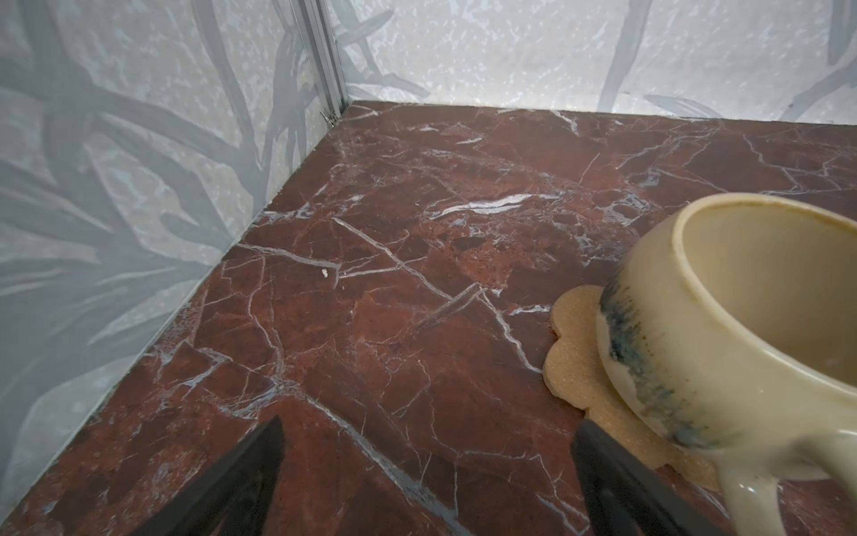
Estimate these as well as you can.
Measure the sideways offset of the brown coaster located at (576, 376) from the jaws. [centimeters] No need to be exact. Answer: right by 9 cm
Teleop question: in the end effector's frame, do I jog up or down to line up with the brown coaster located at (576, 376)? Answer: down
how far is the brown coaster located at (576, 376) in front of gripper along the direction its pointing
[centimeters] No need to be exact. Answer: 7 cm
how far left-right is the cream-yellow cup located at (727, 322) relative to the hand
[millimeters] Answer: right by 97 mm
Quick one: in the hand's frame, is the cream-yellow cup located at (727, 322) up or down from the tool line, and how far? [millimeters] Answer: up by 30 mm
